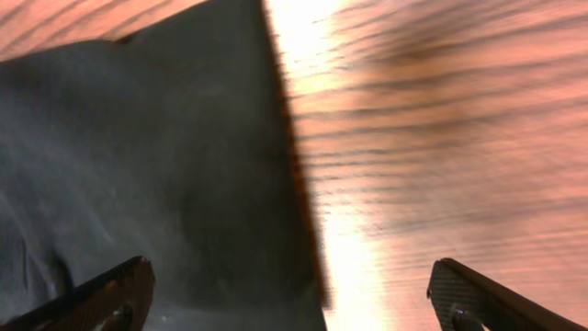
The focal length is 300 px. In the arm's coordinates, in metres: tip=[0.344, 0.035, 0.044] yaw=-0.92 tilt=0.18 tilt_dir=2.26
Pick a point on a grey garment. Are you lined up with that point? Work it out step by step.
Grey garment: pixel (145, 174)
Spot straight below the gripper: (312, 191)
Offset right in the picture ≈ -0.085 m
Offset up in the picture ≈ 0.002 m
Picture right, in the arm's axes = (cos(yaw), sin(yaw)) = (cos(-0.92), sin(-0.92)) = (0.606, -0.796)
Picture up, in the arm's axes = (-sin(yaw), cos(yaw)) = (0.796, 0.606)
Move = offset right · picture right + offset up · picture up = -0.085 · (0.606, -0.796) + 0.002 · (0.796, 0.606) = (-0.050, 0.069) m
Target = tip + move = (0.344, 0.035) + (-0.050, 0.069) = (0.294, 0.104) m
Distance to move = √((-0.050)² + 0.069²) = 0.085 m
Lined up (within 0.02 m)? 0.085 ≥ 0.02, so no
